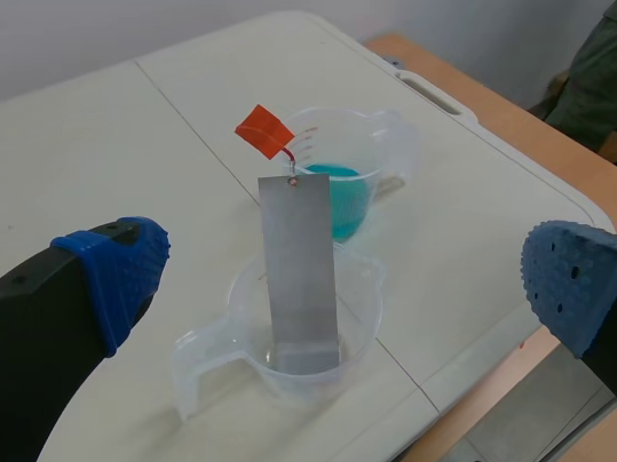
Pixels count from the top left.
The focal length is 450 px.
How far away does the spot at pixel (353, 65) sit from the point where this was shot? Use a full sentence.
The range from the camera to the spot at pixel (353, 65) is 570 millimetres.
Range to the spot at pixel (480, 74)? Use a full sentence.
As far as I can tell, the spot at pixel (480, 74) is 1177 millimetres from the camera.
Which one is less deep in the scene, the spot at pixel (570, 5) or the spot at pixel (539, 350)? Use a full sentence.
Comparing how far the spot at pixel (570, 5) and the spot at pixel (539, 350) are from the camera, the nearer is the spot at pixel (539, 350).
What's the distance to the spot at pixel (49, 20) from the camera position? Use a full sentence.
The z-distance from the camera to the spot at pixel (49, 20) is 605 millimetres.
